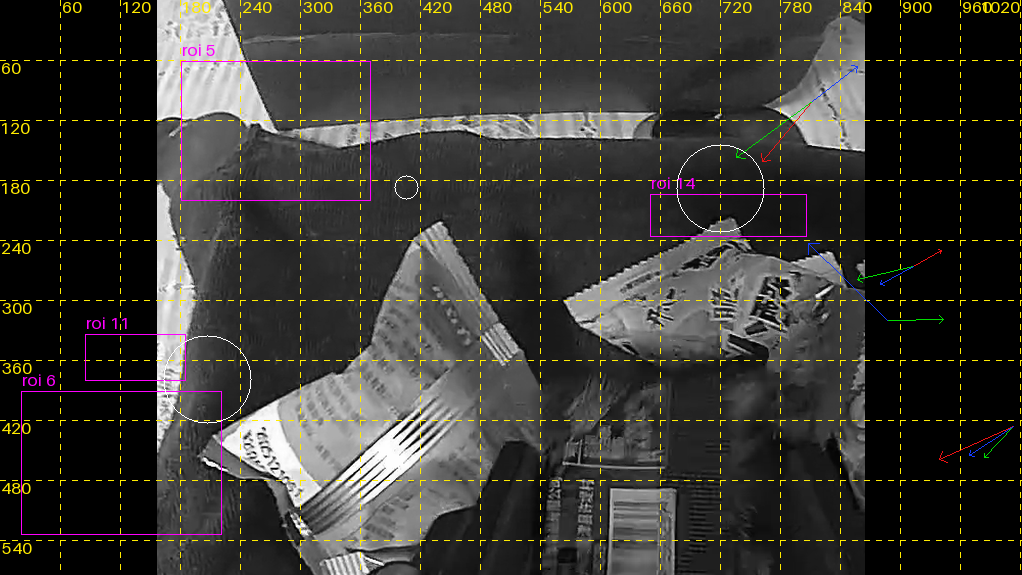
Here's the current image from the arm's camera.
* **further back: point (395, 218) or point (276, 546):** point (395, 218)
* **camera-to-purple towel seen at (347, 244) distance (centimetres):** 20
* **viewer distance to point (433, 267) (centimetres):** 16
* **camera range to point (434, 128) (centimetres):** 24
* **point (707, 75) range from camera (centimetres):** 22
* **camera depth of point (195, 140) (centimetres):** 24
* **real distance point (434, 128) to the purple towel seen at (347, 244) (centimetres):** 7
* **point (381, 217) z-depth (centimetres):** 20
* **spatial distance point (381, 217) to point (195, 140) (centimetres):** 12
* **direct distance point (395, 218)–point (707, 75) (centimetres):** 13
